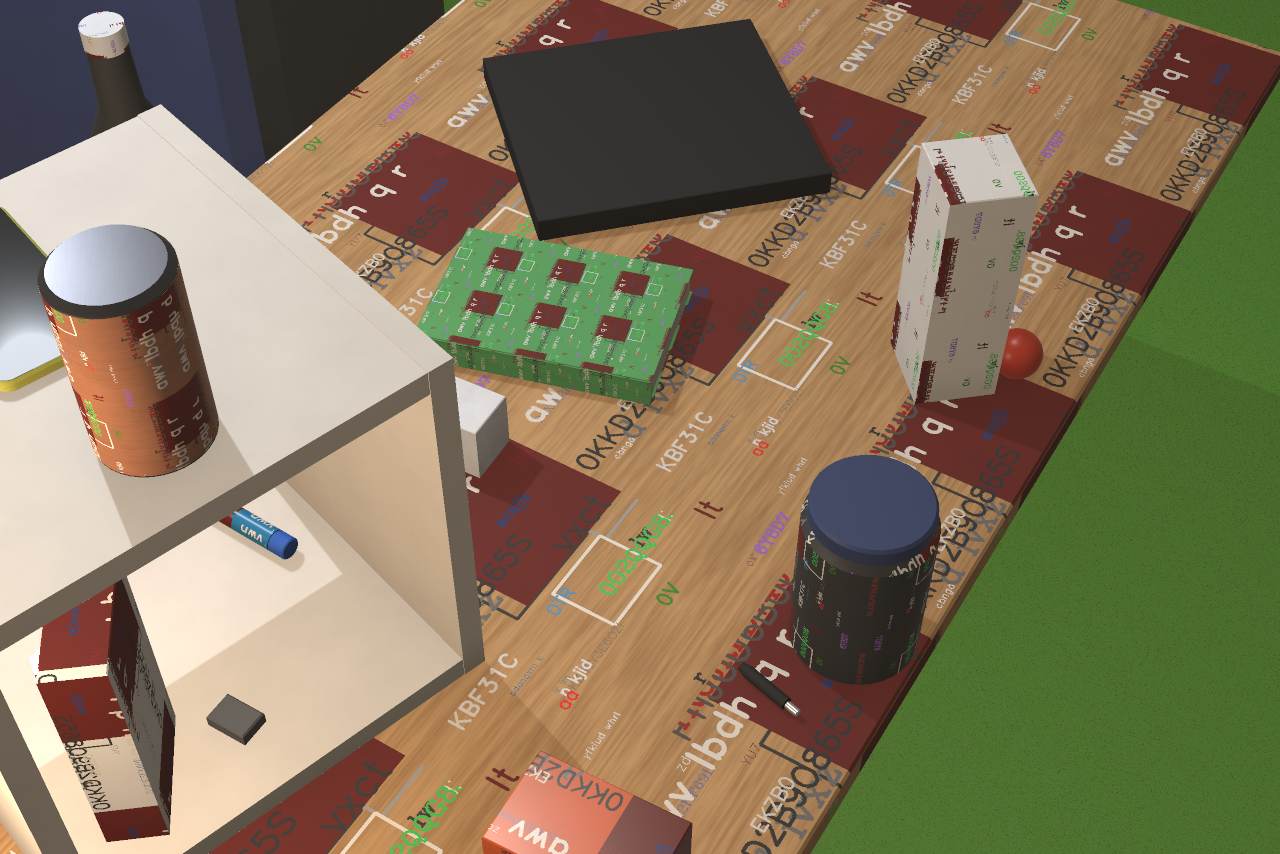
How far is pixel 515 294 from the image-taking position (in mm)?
1378

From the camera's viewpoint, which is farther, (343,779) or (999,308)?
(999,308)

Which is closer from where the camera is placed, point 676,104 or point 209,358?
point 209,358

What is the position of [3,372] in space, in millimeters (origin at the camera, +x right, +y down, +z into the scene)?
(-345, -30, 935)

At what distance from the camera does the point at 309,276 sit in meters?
1.001

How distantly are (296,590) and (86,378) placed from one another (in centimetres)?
37.4

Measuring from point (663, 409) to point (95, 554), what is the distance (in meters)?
0.555

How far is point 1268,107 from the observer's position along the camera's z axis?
10.126 ft

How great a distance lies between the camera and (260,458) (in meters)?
0.905

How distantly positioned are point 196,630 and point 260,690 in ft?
0.228

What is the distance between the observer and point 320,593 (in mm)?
1186

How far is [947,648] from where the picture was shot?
2286 mm

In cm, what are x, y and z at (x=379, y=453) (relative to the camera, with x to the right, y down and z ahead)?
(-16.2, 1.6, 107.3)

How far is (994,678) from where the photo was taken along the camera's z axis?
225.4 cm

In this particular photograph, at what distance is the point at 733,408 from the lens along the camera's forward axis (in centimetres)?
133.0

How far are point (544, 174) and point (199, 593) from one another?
0.498 metres

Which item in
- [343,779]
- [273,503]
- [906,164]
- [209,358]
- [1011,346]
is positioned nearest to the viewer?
[209,358]

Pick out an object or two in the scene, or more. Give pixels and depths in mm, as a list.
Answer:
- book (558, 314): 1362 mm
- box (651, 129): 1527 mm
